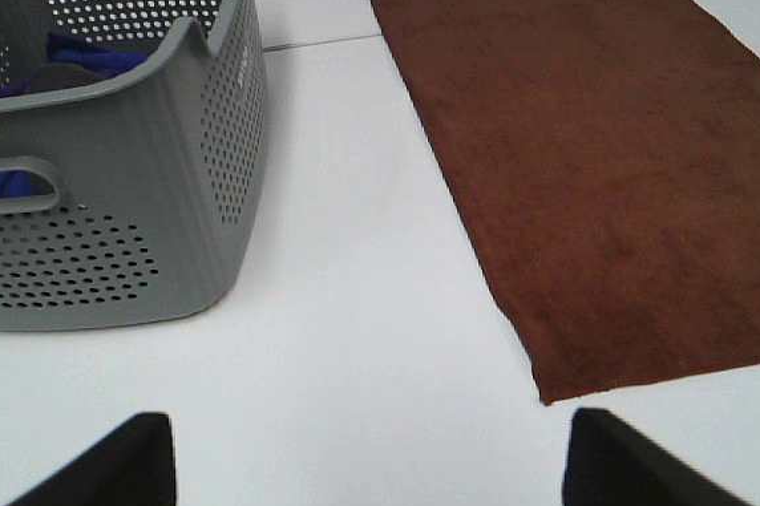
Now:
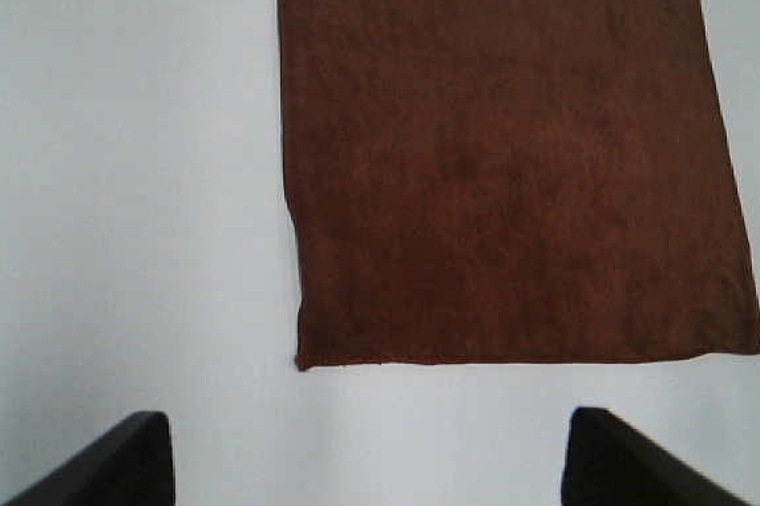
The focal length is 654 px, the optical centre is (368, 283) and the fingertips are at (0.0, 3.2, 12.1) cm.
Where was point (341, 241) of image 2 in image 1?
[546, 320]
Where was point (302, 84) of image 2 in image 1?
[486, 242]
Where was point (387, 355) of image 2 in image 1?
[611, 383]
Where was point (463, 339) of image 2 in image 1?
[674, 360]
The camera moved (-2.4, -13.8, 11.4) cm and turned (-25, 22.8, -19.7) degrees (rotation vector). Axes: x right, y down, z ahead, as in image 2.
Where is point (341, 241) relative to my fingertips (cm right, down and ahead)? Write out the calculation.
Same point in image 1: (546, 320)
Lens distortion: small
With the camera's turn undone = (546, 320) rotated by (25, -22.8, 19.7) degrees = (313, 43)
Parallax in y = 43 − 241 = -198 px
Pixels from centre = 43 − 283 = -240 px
Depth = (focal length × move down − pixels from centre × move ahead) ÷ parallax = (654 × (-13.8) − (-240) × 11.4) ÷ (-198) = (-9025.2 − (-2736)) ÷ (-198) = -6289.2 ÷ (-198) = 31.8 cm
Right of the camera = (x − centre x) × depth ÷ focal length = (341 − 368) × 31.8 ÷ 654 = -1.3 cm
Down from the camera = (y − centre y) × depth ÷ focal length = (241 − 283) × 31.8 ÷ 654 = -2.0 cm
From the fingertips = (right, down, depth) − fingertips = (-1.3, -2.0, 31.8) − (0.0, 3.2, 12.1) = (-1.3, -5.2, 19.7) cm
Between the fingers? no
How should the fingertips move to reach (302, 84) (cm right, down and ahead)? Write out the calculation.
Same point in image 1: (486, 242)
Lens distortion: small
With the camera's turn undone = (486, 242) rotated by (25, -22.8, 19.7) degrees = (284, -70)
Parallax in y = -70 − 84 = -154 px
Pixels from centre = -70 − 283 = -353 px
Depth = (focal length × move down − pixels from centre × move ahead) ÷ parallax = (654 × (-13.8) − (-353) × 11.4) ÷ (-154) = (-9025.2 − (-4024.2)) ÷ (-154) = -5001 ÷ (-154) = 32.5 cm
Right of the camera = (x − centre x) × depth ÷ focal length = (302 − 368) × 32.5 ÷ 654 = -3.3 cm
Down from the camera = (y − centre y) × depth ÷ focal length = (84 − 283) × 32.5 ÷ 654 = -9.9 cm
From the fingertips = (right, down, depth) − fingertips = (-3.3, -9.9, 32.5) − (0.0, 3.2, 12.1) = (-3.3, -13.1, 20.4) cm
Between the fingers? no
